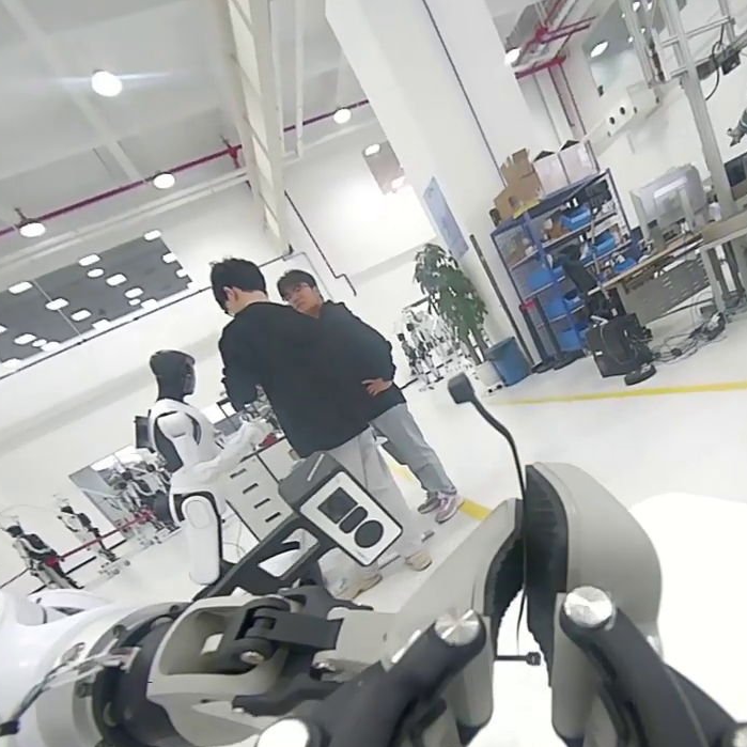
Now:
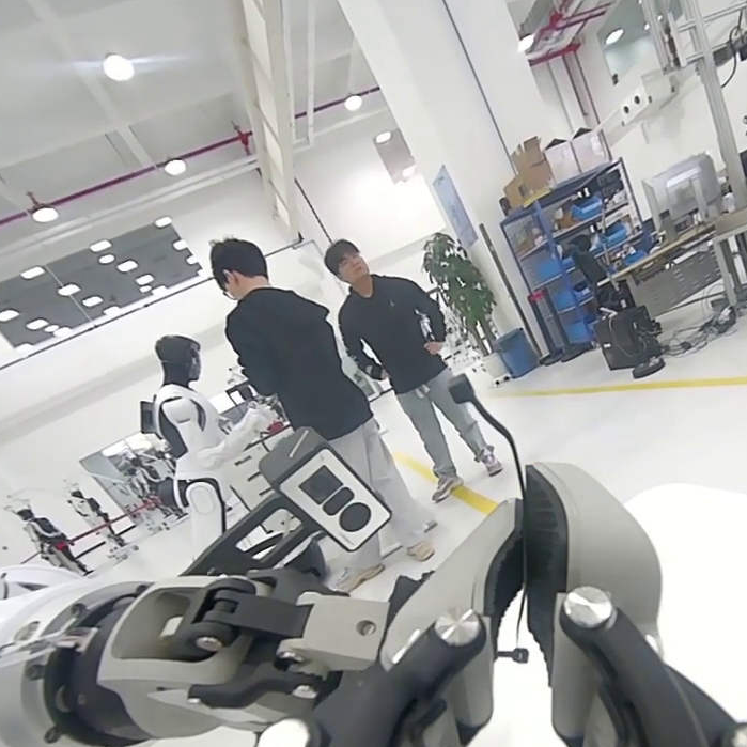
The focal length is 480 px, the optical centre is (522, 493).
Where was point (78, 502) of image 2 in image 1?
[68, 518]
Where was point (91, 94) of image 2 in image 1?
[79, 110]
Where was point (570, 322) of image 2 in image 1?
[561, 330]
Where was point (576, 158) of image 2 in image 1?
[564, 169]
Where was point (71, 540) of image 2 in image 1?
[61, 556]
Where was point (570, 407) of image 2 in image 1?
[562, 414]
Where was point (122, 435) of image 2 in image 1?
[111, 449]
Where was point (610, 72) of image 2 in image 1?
[596, 84]
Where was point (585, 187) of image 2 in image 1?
[573, 197]
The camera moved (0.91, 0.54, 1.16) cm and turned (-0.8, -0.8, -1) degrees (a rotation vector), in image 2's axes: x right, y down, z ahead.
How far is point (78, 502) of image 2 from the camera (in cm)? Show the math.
Match in image 1: (68, 518)
Lens distortion: small
With the camera's turn undone = (68, 518) rotated by (0.8, 0.8, 1) degrees = (80, 503)
Shift in x = 80 - 78 = 2 px, too small to triangulate
Depth by eye: about 483.0 cm
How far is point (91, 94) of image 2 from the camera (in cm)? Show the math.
Match in image 1: (79, 110)
Lens distortion: small
With the camera's turn undone = (79, 110) rotated by (0.8, 0.8, 1) degrees = (93, 96)
Shift in x = 93 - 91 = 2 px, too small to triangulate
Depth by eye: about 461.0 cm
